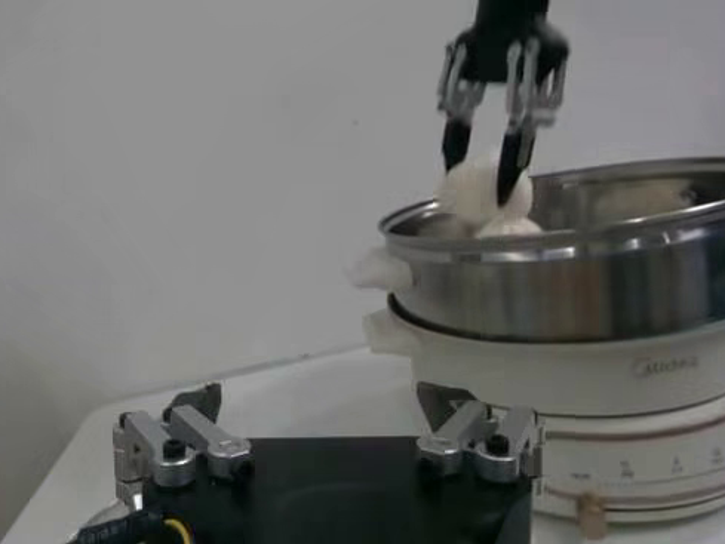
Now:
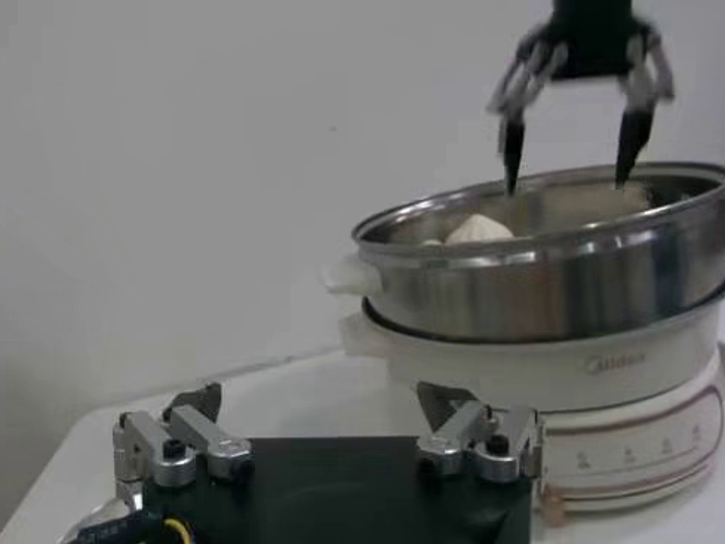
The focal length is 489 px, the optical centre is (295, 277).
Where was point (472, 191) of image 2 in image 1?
hidden
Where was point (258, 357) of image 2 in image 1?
[274, 355]
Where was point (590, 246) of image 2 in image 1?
[635, 242]
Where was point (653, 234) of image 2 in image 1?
[704, 231]
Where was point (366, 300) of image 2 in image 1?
[392, 295]
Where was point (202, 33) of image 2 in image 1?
[224, 22]
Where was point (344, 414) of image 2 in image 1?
[364, 414]
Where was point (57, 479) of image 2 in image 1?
[68, 474]
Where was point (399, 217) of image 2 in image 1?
[429, 211]
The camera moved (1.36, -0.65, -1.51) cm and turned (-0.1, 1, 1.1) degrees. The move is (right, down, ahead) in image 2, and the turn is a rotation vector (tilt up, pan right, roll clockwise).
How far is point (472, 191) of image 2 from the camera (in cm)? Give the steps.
Same point in image 1: hidden, so can't triangulate
Depth ≈ 53.5 cm
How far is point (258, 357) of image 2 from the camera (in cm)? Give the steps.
Same point in image 1: (274, 355)
Lens distortion: small
With the camera's turn undone = (274, 355) rotated by (0.1, -1, -1.1) degrees = (267, 355)
Shift in x = 267 - 258 = 9 px, too small to triangulate
Depth ≈ 75.2 cm
